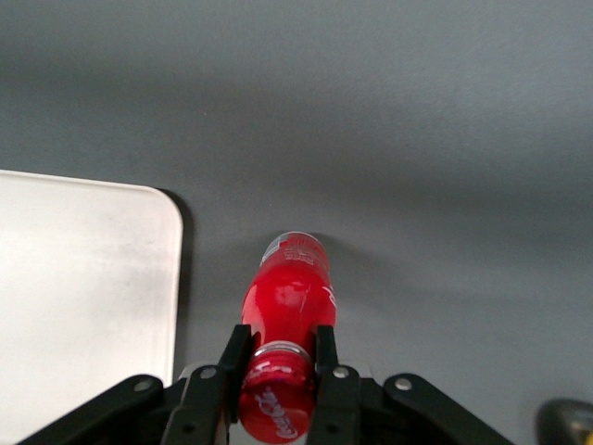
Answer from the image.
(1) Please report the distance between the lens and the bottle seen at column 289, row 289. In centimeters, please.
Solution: About 16.5 cm
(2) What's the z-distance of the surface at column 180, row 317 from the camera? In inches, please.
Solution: About 12.8 in
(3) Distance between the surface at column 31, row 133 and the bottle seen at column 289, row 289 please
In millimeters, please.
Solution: About 288 mm
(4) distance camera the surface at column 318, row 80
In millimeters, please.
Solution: About 301 mm
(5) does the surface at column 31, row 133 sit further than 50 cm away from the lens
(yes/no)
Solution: No
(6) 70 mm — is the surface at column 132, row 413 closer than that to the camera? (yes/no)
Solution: No
